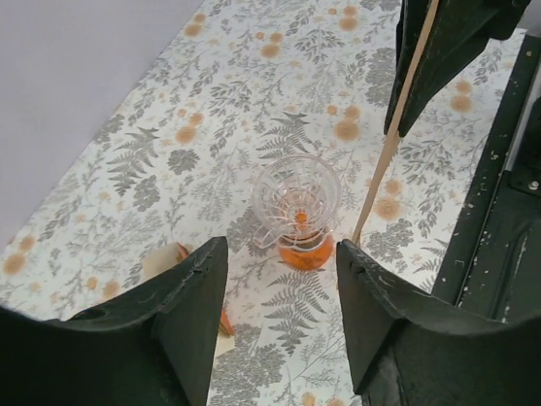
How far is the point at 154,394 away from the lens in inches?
2.85

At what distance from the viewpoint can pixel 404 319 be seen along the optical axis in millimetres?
72

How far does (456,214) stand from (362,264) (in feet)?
1.879

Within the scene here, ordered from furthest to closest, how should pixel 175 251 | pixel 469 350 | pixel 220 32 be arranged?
pixel 220 32, pixel 175 251, pixel 469 350

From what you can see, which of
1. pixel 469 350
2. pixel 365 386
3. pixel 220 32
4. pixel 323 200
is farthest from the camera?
pixel 220 32

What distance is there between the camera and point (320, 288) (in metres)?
0.594

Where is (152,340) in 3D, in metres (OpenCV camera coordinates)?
(-0.022, 0.025, 0.071)

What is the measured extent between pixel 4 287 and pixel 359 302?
76.7 cm

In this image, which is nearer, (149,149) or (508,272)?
(508,272)

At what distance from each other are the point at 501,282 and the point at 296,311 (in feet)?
1.030

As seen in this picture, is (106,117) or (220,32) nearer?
(106,117)

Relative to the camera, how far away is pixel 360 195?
0.649 metres

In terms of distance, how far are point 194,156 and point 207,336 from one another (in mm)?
642

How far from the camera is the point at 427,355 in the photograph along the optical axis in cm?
5.5

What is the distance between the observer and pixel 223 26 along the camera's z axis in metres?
0.870

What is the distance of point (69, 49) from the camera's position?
0.665 m

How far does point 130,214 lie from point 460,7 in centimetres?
64.8

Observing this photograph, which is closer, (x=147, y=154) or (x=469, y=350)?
(x=469, y=350)

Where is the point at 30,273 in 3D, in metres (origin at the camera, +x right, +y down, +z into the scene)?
(-0.425, 0.125, 0.683)

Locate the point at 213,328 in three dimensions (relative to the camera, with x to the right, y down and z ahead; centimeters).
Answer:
(-1.9, 4.2, 12.6)

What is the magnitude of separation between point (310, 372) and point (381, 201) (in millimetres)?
295

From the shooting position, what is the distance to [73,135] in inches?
29.33

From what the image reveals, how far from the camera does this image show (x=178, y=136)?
2.490 ft
